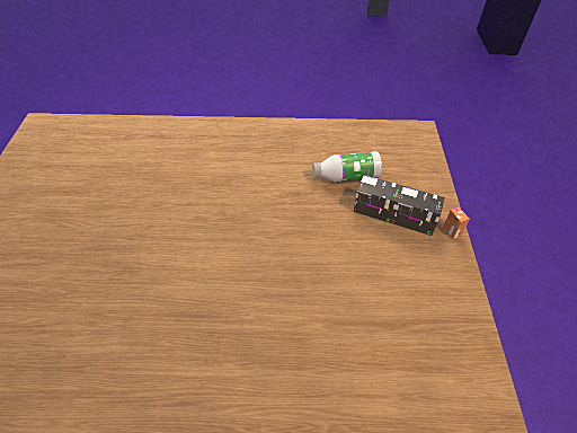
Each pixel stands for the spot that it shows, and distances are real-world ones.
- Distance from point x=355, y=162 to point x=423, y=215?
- 6.7 in
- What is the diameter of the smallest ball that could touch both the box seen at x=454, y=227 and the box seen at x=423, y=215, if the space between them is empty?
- 0.6 in
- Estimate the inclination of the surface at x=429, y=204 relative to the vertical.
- 89°
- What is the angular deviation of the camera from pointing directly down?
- 40°
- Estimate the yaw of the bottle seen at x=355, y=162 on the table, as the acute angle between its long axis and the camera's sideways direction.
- 7°
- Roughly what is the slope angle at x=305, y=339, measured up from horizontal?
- 0°
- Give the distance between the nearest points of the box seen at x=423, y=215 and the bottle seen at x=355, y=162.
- 1.2 in
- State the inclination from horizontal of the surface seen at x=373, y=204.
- 90°
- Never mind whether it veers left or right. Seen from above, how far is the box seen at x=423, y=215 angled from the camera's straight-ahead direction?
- 67°
